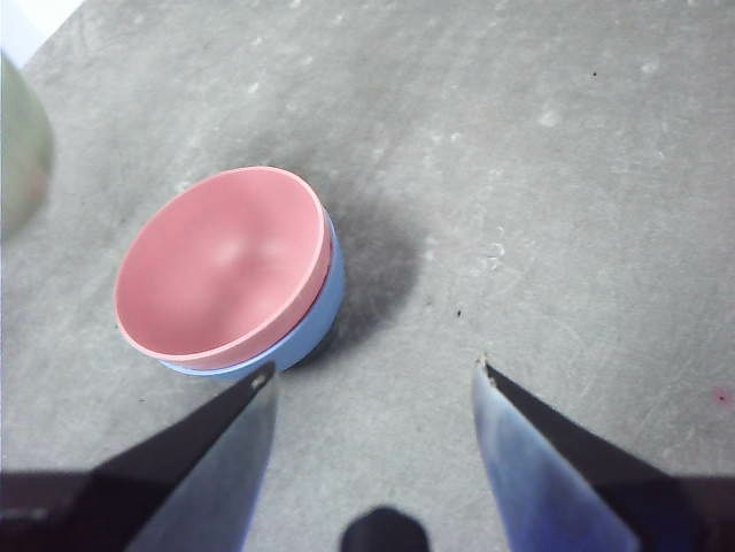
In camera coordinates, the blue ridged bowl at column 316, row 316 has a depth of 0.31 m.
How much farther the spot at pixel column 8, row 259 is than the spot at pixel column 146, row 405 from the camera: 0.14 m.
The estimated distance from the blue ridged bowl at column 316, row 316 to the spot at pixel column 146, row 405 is 0.18 m.
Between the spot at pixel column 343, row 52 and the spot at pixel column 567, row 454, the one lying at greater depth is the spot at pixel column 343, row 52.
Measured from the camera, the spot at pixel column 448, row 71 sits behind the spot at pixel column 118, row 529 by 0.42 m.
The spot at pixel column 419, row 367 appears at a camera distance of 0.35 m.
